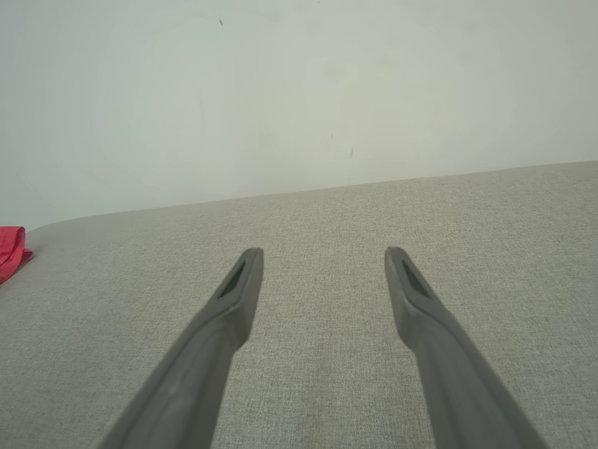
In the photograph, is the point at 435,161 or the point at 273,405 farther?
the point at 435,161

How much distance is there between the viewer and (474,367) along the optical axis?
5.9cm

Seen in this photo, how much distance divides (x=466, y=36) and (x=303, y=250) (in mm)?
410

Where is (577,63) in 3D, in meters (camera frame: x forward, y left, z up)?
(0.403, -0.420, 0.245)

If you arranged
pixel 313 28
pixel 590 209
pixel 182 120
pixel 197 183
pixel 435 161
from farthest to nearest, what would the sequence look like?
pixel 197 183 > pixel 182 120 > pixel 435 161 > pixel 313 28 > pixel 590 209

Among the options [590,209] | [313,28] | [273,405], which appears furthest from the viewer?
[313,28]

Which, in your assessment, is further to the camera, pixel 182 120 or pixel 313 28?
pixel 182 120

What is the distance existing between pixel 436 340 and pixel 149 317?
0.858ft

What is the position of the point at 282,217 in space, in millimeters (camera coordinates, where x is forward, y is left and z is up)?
(369, 20, 7)

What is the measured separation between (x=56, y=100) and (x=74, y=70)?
82 mm

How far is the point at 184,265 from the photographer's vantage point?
0.321m

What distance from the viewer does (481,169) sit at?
0.518 m

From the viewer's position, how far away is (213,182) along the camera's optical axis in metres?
0.644

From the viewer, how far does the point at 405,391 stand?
173mm

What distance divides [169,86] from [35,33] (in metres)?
0.258

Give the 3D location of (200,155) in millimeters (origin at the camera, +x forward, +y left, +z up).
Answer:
(618, 193, 135)

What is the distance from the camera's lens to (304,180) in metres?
0.601

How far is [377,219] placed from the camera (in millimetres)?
322

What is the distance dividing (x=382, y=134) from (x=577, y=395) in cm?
45.3

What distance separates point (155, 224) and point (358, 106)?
14.31 inches

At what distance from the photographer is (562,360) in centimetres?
16.4

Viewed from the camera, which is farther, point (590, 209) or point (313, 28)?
point (313, 28)

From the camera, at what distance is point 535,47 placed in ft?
1.335
